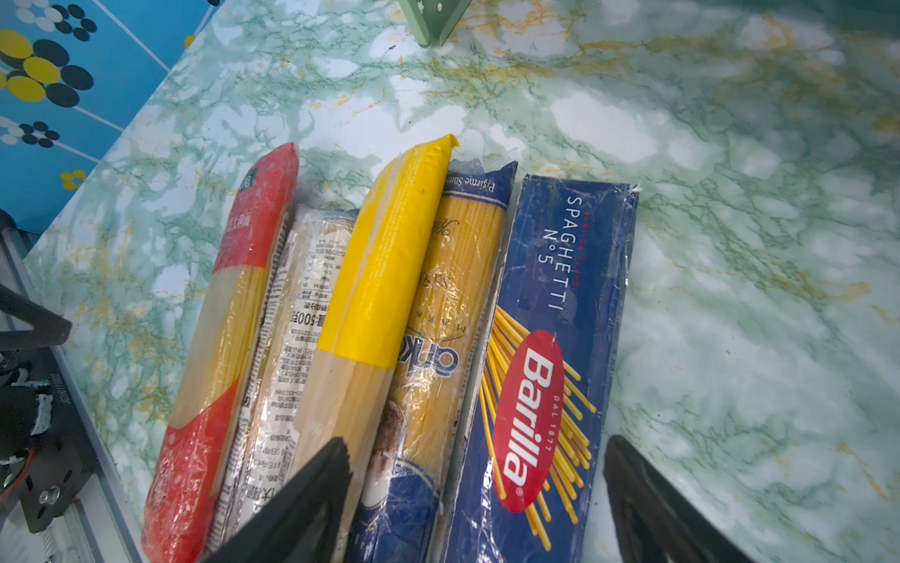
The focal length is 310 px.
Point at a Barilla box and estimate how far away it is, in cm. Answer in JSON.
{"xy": [517, 501], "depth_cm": 15.4}
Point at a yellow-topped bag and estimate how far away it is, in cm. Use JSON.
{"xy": [348, 380], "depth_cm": 17.3}
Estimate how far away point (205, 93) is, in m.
0.394
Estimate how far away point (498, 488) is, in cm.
15.7
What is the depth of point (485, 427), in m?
0.170
